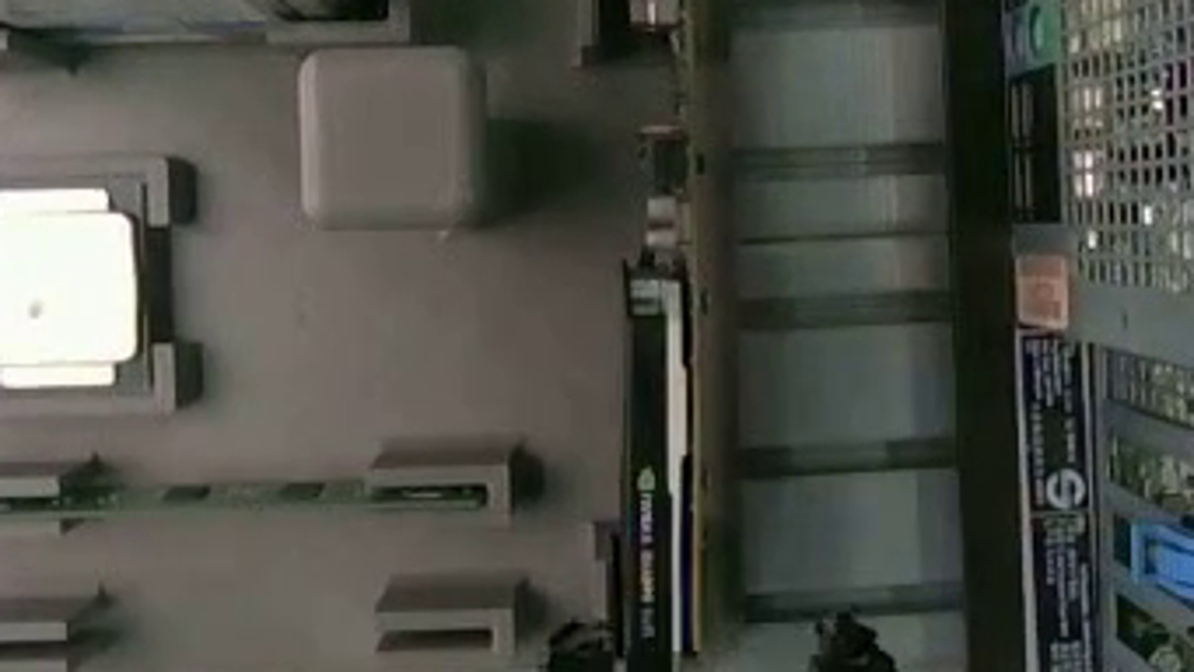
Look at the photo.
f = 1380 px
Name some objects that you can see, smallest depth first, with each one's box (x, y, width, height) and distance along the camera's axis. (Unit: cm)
gray plastic block: [298, 46, 189, 185]; 22.1 cm
gray plastic block: [375, 574, 150, 91]; 34.1 cm
gray plastic block: [368, 441, 157, 77]; 34.4 cm

